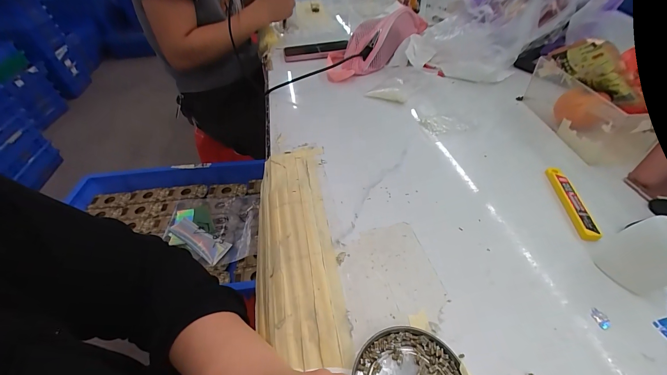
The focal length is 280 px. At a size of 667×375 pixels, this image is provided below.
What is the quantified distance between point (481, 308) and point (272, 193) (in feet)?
0.790

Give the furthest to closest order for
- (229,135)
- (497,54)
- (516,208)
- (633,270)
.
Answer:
(229,135) > (497,54) > (516,208) > (633,270)

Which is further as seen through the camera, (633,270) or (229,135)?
(229,135)

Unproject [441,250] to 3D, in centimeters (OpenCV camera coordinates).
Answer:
(10.5, 6.2, 27.3)

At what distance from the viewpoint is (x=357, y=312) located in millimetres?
237

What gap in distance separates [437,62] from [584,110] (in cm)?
30.2

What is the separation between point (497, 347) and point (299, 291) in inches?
6.31

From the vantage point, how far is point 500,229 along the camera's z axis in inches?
11.49

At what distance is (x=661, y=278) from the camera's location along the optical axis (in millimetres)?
225

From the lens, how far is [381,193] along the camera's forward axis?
0.337 metres

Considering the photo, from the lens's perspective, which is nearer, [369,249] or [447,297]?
[447,297]

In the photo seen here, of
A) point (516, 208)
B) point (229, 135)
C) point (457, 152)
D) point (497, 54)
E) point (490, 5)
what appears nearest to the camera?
point (516, 208)

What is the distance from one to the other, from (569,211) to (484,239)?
0.100 m

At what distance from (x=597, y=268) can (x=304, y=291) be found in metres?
0.265

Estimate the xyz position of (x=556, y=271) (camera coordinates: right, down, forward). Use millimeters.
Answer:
(203, 77, 257)

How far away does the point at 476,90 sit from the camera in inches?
20.11

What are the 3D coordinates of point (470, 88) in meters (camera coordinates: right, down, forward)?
(0.250, -0.181, 0.517)

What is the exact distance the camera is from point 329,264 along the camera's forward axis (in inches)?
10.62

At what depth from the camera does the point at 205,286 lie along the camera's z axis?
10.47 inches

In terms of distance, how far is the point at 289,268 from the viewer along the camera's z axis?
0.263 meters

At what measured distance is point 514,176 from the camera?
13.78 inches

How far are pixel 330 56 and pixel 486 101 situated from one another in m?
0.340

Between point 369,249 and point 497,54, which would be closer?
point 369,249
